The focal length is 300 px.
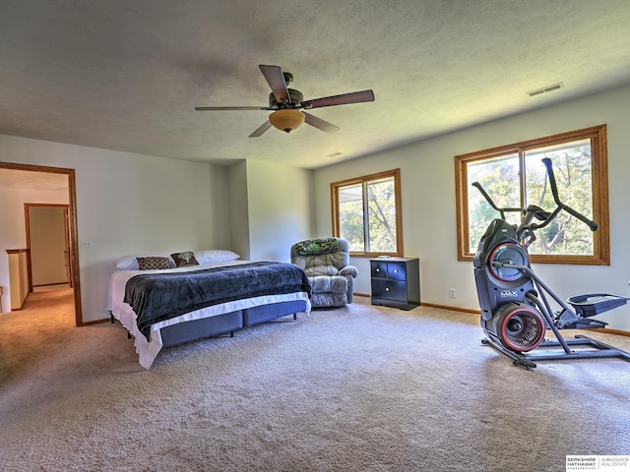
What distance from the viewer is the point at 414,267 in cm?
474

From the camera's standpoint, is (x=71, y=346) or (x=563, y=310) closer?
(x=563, y=310)

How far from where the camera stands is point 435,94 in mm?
3104

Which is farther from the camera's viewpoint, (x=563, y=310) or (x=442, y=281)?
(x=442, y=281)

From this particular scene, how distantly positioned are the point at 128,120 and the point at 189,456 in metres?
3.38

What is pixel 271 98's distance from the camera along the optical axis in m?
2.53

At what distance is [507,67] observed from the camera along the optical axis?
2.62m

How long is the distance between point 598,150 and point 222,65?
3.87 metres

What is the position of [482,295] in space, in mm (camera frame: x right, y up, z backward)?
(1572, -558, -2832)

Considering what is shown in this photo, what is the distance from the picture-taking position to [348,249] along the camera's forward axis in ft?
18.7

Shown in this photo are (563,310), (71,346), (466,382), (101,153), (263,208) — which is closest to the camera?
(466,382)

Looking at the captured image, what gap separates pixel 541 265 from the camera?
12.0 ft

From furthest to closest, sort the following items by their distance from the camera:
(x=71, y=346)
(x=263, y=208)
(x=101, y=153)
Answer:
(x=263, y=208), (x=101, y=153), (x=71, y=346)

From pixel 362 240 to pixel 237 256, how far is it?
7.70ft

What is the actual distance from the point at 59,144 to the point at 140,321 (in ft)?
10.3

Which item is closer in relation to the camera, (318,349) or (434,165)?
(318,349)

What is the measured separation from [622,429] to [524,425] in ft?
1.69

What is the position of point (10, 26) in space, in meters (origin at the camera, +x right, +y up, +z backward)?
(-1.88, 1.30, -1.87)

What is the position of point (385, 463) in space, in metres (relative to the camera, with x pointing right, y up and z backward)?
(0.36, -1.16, -1.54)

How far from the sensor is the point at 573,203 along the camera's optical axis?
346 cm

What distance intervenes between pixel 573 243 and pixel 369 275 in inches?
117

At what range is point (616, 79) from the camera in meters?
2.92

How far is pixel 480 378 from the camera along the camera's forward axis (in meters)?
2.38
